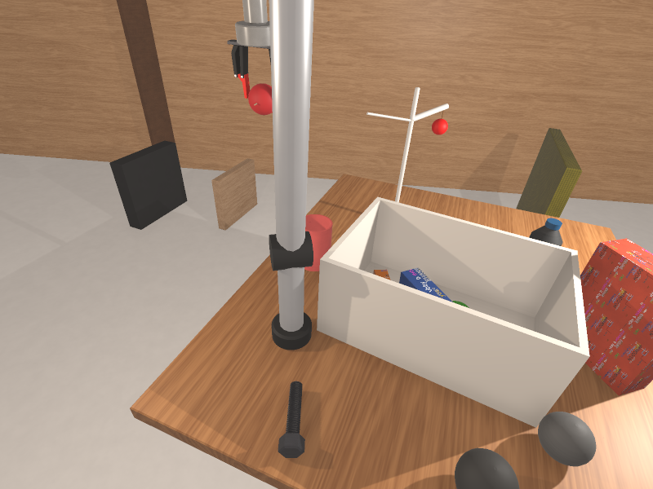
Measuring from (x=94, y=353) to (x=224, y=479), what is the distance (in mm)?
849

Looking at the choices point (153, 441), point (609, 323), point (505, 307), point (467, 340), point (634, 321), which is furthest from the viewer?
point (153, 441)

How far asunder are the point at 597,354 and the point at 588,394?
0.072 metres

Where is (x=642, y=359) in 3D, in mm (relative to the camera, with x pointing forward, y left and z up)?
(540, -485, -176)

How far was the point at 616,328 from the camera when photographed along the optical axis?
22.56 inches

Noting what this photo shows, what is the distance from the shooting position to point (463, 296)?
29.98 inches

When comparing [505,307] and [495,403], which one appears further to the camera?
[505,307]

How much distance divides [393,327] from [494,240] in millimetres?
280

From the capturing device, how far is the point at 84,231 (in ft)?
7.677

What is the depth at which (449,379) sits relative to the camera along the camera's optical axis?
568mm

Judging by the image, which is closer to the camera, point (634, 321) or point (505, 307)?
point (634, 321)

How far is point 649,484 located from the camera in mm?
475

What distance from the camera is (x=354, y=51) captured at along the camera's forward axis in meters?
2.593

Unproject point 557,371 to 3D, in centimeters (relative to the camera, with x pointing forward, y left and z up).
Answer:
(46.7, -30.6, -16.8)

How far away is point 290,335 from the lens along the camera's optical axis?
611 millimetres

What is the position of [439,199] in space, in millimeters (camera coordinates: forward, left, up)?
(1141, -366, 147)

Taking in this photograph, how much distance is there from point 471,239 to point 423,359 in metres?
0.268

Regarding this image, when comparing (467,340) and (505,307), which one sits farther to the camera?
(505,307)

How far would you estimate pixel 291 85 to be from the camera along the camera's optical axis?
14.48 inches

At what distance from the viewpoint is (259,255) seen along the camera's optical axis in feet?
7.252

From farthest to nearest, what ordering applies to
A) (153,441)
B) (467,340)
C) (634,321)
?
(153,441), (634,321), (467,340)

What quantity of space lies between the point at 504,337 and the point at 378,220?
37.3 cm

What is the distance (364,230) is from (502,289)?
0.309 metres
